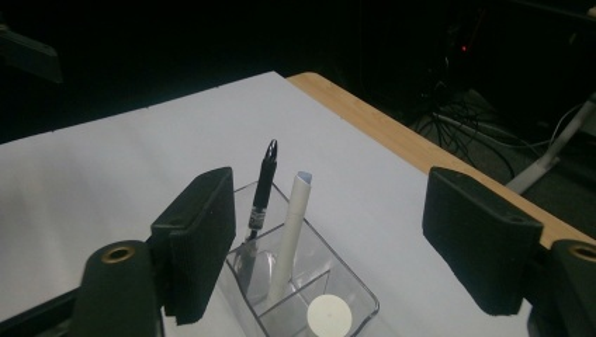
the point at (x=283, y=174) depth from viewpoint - 39.7 cm
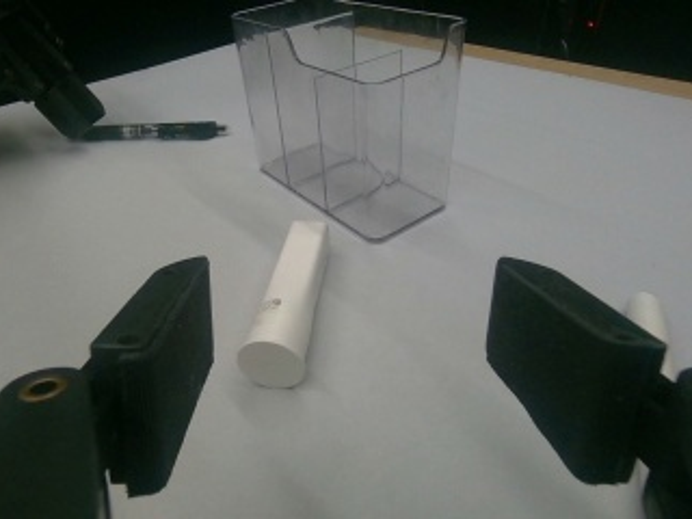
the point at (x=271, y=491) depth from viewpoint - 15.3 cm
